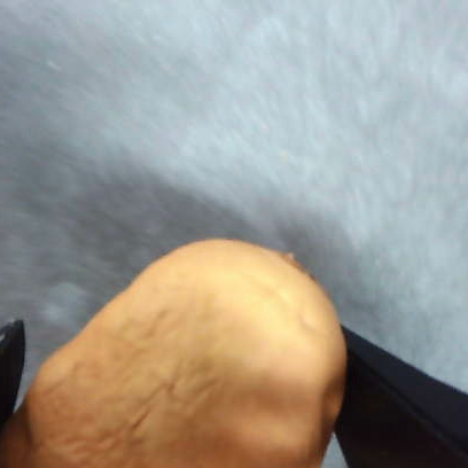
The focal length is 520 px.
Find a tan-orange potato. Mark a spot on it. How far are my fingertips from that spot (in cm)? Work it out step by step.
Where the fingertips would meet: pixel (167, 335), depth ~ 13.3 cm
Tan-orange potato: pixel (196, 392), depth ~ 9.2 cm
Ahead = object depth - fingertip depth = 9.2 - 13.3 = -4.1 cm
Right of the fingertips ~ 0.5 cm
Down from the fingertips ~ 0.2 cm
Distance = sqrt(ahead**2 + right**2 + down**2) = sqrt((-4.1)**2 + 0.5**2 + 0.2**2) = 4.1 cm
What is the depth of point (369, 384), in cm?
10.2
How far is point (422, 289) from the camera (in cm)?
16.5
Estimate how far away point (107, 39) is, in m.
0.19
